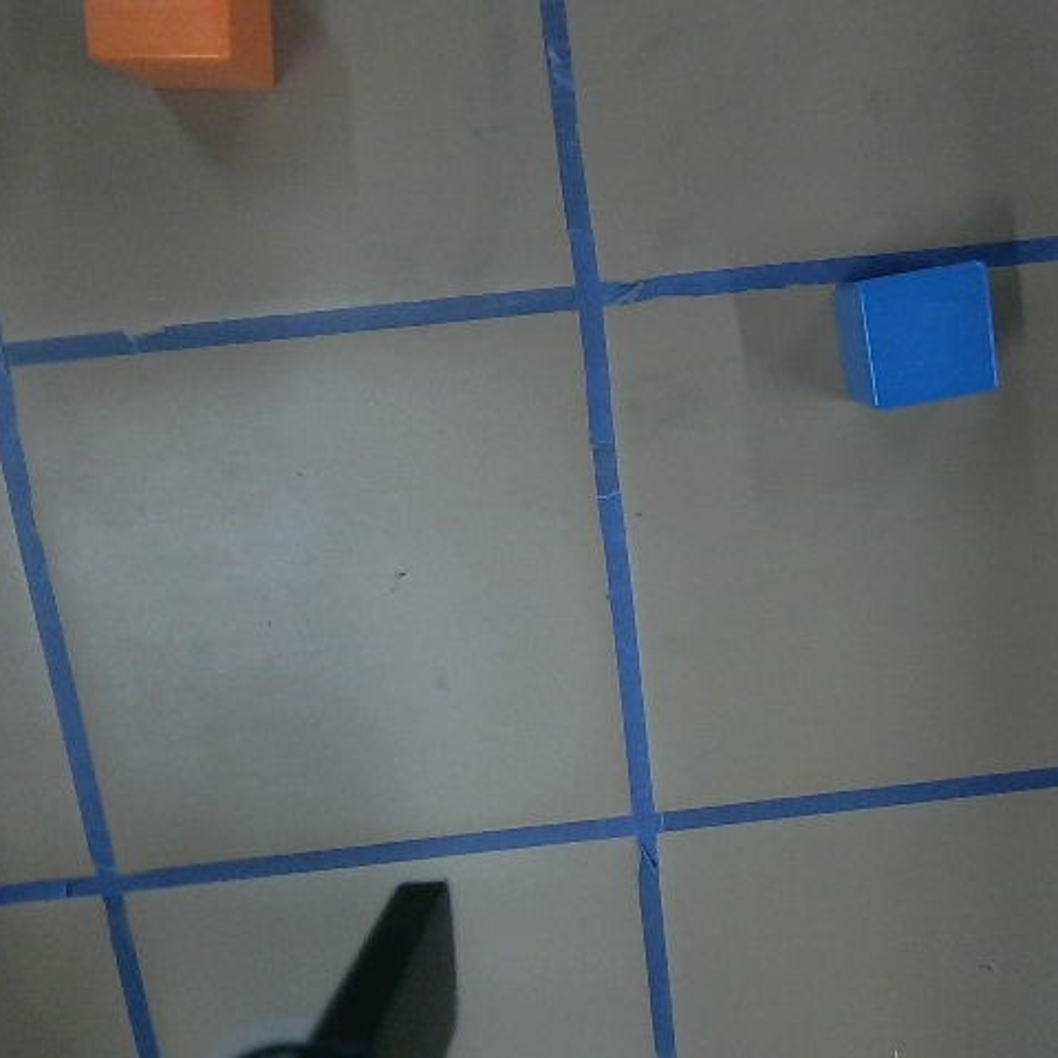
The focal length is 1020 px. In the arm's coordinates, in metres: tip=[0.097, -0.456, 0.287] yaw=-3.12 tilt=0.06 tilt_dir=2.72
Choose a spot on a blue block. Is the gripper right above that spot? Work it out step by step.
Blue block: pixel (913, 331)
Going straight down, the gripper lands at: (677, 577)
Offset right in the image ≈ 0.088 m
Offset up in the image ≈ 0.102 m
Image right, in the arm's axes = (cos(yaw), sin(yaw)) = (cos(-3.12), sin(-3.12)) = (-1.000, -0.022)
Image up, in the arm's axes = (-sin(yaw), cos(yaw)) = (0.022, -1.000)
Move = offset right · image right + offset up · image up = 0.088 · (-1.000, -0.022) + 0.102 · (0.022, -1.000) = (-0.086, -0.104) m
New position = tip + move = (0.097, -0.456) + (-0.086, -0.104) = (0.011, -0.560) m
Length of the move = √((-0.086)² + (-0.104)²) = 0.135 m
Lined up (within 0.02 m)? 0.135 ≥ 0.02, so no
